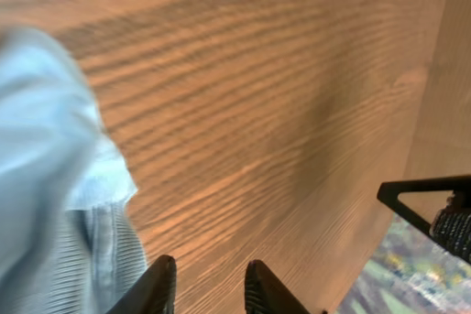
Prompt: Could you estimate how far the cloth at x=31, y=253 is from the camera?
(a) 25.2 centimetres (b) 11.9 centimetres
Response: b

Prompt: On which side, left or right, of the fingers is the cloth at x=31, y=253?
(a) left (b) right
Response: a

